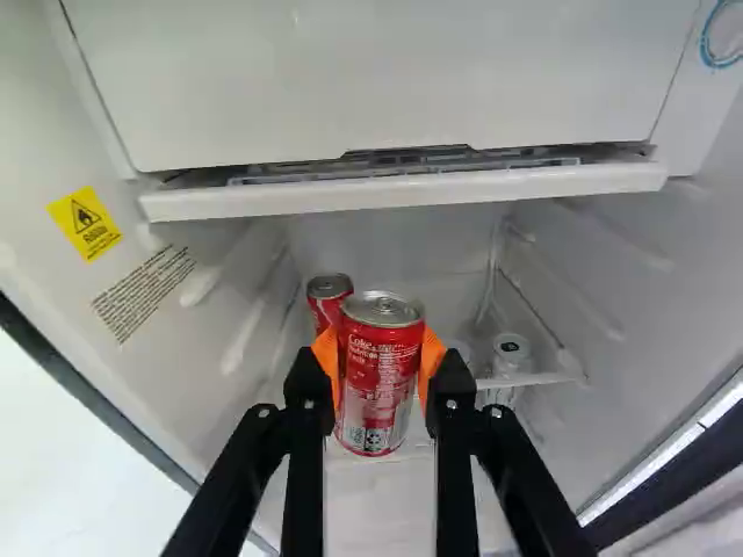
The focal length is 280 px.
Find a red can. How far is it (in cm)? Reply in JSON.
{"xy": [380, 339], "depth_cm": 15.8}
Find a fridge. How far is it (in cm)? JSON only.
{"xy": [523, 165], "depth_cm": 18.0}
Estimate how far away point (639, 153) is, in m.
0.190
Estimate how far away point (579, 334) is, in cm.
33.5
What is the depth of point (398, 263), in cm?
52.5
